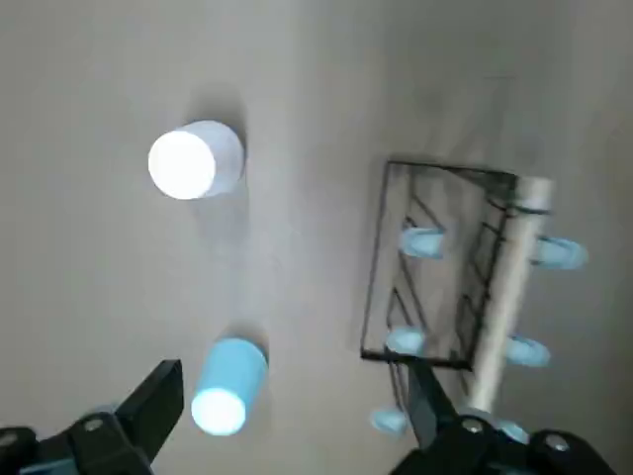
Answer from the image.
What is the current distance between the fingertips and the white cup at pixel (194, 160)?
22.8 centimetres.
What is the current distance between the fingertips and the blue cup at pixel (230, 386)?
26.2 centimetres.
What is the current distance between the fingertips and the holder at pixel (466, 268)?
32.5 centimetres.
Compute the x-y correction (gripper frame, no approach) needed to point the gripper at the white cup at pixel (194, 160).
Left by 10.0 centimetres; up by 9.8 centimetres.
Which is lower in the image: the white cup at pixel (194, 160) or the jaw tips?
The jaw tips.
